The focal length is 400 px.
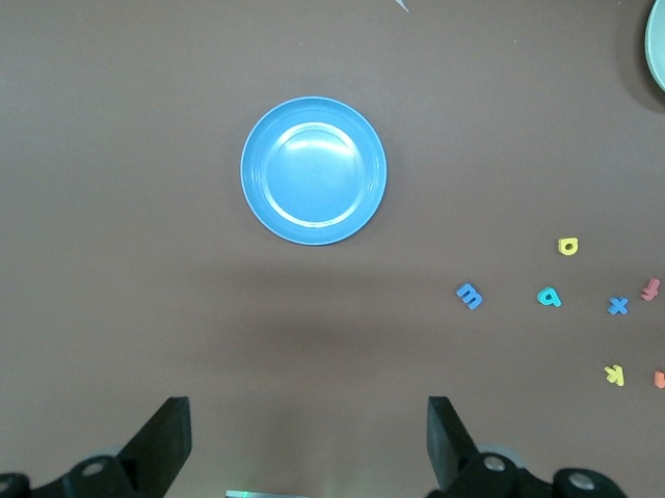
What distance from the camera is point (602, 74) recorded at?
0.54 m

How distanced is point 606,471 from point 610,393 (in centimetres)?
13.5

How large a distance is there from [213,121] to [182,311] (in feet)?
0.92

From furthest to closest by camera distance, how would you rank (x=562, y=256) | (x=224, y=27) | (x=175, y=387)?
(x=175, y=387) → (x=562, y=256) → (x=224, y=27)

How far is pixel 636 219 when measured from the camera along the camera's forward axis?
22.54 inches

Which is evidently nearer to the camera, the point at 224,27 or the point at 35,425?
the point at 224,27

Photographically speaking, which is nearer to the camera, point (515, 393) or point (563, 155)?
point (563, 155)

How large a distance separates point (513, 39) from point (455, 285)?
34.3 cm

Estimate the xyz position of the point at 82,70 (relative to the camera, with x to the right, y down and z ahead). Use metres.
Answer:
(-0.344, -0.250, 0.543)

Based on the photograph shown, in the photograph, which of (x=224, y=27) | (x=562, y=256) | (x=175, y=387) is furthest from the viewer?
(x=175, y=387)

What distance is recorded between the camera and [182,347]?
61.1 cm

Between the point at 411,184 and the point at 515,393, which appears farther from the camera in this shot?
the point at 515,393

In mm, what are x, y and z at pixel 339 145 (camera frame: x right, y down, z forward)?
(5, -148, 553)

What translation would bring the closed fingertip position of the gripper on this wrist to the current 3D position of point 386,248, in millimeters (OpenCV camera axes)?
(83, -70, 419)

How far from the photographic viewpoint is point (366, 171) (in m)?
0.56

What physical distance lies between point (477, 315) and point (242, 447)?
423 mm

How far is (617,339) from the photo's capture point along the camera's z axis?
1.982 ft

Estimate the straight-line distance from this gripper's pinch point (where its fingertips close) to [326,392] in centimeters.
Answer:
48.2

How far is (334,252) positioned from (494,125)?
0.28 m

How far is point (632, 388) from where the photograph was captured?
618 millimetres

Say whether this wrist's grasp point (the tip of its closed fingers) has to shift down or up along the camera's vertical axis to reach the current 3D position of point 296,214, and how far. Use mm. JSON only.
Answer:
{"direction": "up", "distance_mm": 118}

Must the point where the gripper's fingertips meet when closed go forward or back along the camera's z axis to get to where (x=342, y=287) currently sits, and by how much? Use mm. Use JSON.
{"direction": "forward", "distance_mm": 429}

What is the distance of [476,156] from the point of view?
22.00 inches

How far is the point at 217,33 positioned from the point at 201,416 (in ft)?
1.84

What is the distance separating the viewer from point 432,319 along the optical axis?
23.66 inches

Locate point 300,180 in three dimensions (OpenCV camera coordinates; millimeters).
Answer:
(-49, -103, 562)

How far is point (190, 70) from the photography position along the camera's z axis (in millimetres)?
541
